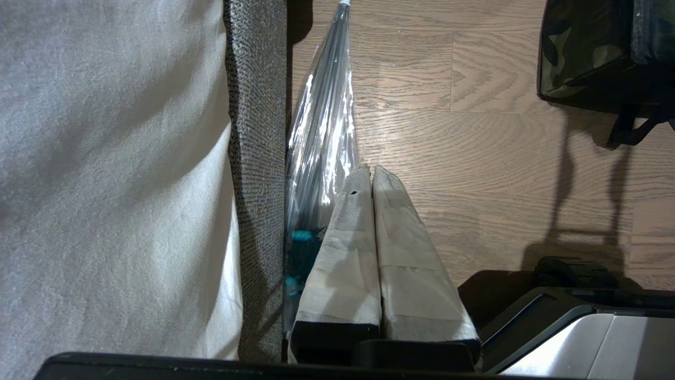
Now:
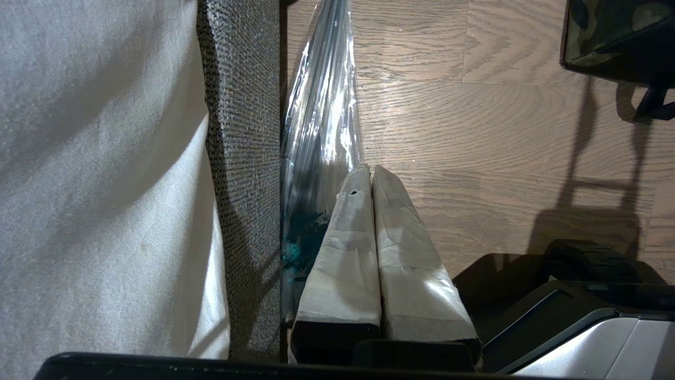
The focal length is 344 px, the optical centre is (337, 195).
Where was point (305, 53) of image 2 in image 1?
[308, 84]
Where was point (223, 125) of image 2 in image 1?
[241, 135]
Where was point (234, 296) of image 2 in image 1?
[244, 288]
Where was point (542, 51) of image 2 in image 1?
[521, 84]
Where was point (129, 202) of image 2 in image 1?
[175, 178]
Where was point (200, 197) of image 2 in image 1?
[223, 187]
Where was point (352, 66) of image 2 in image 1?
[351, 96]
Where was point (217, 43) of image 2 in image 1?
[239, 67]
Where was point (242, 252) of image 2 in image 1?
[252, 250]
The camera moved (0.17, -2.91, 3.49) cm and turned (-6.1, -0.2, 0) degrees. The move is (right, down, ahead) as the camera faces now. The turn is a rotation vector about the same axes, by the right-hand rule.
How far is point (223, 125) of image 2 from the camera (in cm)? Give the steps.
Same point in image 1: (241, 135)
Lens distortion: small
With the camera's turn undone = (241, 135) rotated by (6.1, 0.2, 0) degrees = (240, 96)
Shift in y = 96 - 125 = -29 px
Pixels from centre = 96 - 195 = -99 px
Depth = (focal length * move down - pixels from centre * move ahead) / shift = (344 * (-2.91) - (-99) * 3.49) / (-29) = (-1001.04 - (-345.51)) / (-29) = -655.53 / (-29) = 22.6 cm
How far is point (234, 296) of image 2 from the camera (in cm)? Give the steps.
Same point in image 1: (244, 288)
Lens distortion: small
With the camera's turn undone = (244, 288) rotated by (6.1, 0.2, 0) degrees = (247, 250)
Shift in y = 250 - 296 = -46 px
Pixels from centre = 250 - 195 = 55 px
Depth = (focal length * move down - pixels from centre * move ahead) / shift = (344 * (-2.91) - 55 * 3.49) / (-46) = (-1001.04 - 191.95) / (-46) = -1192.99 / (-46) = 25.9 cm
